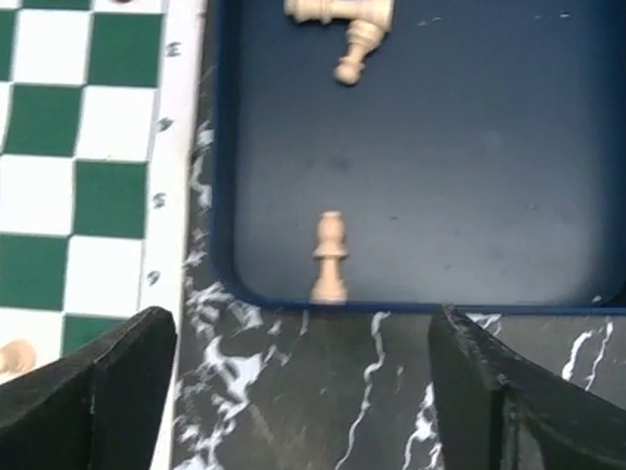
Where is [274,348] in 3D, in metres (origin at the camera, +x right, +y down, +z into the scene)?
(-0.018, 0.053, 0.300)

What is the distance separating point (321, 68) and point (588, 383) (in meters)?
0.192

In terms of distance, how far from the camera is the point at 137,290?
305 mm

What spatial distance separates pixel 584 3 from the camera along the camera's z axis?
0.297 meters

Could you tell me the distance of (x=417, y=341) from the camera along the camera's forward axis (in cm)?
29.5

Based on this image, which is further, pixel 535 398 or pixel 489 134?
pixel 489 134

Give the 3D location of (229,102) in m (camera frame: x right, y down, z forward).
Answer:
(-0.036, -0.058, 0.281)

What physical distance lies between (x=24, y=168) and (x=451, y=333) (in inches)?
10.18

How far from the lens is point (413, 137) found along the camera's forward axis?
0.299m

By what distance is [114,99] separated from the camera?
12.28 inches

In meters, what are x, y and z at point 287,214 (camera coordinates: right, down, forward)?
(-0.011, -0.010, 0.301)

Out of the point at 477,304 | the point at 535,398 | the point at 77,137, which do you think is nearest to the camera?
the point at 535,398

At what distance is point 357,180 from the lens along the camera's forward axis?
30.0 cm

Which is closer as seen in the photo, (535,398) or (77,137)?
(535,398)

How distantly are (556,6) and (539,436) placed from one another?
27.4 centimetres

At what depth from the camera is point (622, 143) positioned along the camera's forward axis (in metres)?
0.291

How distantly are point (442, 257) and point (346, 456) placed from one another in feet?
0.335

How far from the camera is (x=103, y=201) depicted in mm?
309

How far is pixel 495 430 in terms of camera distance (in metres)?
0.090

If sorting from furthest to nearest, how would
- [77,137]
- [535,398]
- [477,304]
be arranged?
[77,137], [477,304], [535,398]

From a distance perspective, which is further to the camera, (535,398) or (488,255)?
(488,255)

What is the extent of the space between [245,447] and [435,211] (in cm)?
14.1

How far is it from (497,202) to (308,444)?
142mm
